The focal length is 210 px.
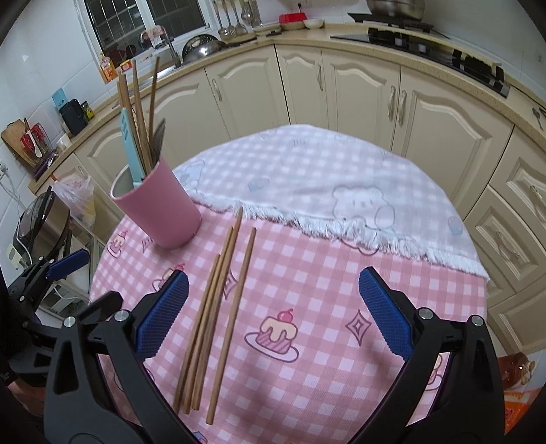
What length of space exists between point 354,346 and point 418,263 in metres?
0.110

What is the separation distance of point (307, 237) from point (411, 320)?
0.584 ft

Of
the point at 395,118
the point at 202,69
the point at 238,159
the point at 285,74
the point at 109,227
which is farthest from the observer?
the point at 109,227

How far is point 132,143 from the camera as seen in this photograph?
20.9cm

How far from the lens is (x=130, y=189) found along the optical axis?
0.236 m

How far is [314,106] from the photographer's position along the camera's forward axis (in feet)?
3.356

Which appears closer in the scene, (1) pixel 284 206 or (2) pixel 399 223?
(2) pixel 399 223

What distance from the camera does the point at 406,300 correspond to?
0.256 feet

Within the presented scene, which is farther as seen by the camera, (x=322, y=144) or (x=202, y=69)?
(x=202, y=69)

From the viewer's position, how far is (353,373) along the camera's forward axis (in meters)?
0.147

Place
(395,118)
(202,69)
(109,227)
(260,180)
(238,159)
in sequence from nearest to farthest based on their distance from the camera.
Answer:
(260,180) < (238,159) < (395,118) < (202,69) < (109,227)

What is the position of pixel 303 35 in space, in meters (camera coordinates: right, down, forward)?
(0.161, -0.981, 0.806)

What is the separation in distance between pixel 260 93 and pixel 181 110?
0.482m

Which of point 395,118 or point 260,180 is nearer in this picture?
point 260,180

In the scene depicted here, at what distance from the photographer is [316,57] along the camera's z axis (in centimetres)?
74.5

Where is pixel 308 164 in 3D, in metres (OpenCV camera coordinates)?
(0.052, -0.084, 0.306)

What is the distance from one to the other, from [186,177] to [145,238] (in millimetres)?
132

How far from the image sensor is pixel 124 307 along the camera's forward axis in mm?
228

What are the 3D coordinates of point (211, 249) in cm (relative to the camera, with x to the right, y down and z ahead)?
(-7.7, 3.5, 25.8)

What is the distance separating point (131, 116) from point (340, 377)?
362 mm

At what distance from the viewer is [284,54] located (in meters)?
0.910

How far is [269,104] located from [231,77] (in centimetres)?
32.3

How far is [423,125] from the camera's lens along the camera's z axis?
1.707 ft
